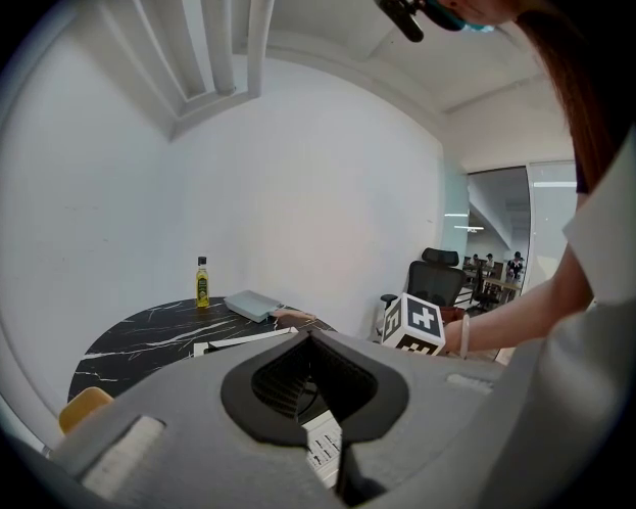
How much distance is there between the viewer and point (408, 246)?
1.411m

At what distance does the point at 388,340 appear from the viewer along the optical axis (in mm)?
174

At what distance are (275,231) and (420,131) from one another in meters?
1.997

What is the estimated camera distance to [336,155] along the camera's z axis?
1.038 metres

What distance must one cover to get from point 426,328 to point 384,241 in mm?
1231

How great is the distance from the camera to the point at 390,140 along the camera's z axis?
46.99 inches

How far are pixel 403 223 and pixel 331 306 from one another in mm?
1009

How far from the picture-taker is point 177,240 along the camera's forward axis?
76.0 centimetres

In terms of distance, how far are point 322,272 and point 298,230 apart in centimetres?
35.0

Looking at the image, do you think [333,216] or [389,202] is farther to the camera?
[389,202]

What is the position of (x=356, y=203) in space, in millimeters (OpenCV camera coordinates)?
(301, -391, 1145)

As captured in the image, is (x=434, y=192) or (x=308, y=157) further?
(x=434, y=192)

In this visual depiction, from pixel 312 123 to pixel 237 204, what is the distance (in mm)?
818

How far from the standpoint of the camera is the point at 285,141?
2.966ft

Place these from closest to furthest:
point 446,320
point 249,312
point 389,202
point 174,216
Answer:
point 249,312, point 174,216, point 446,320, point 389,202

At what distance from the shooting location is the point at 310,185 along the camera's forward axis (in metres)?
1.007

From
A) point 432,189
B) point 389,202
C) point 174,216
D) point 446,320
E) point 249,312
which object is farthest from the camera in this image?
point 432,189

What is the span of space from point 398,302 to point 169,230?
1197 millimetres

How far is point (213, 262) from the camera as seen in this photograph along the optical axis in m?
0.864

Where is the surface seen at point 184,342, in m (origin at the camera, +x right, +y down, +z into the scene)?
(-0.385, 0.257, 0.319)

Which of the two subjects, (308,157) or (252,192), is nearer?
(252,192)

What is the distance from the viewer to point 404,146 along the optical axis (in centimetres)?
126.2

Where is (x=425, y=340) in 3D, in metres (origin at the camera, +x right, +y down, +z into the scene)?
(0.127, 0.101, 0.148)
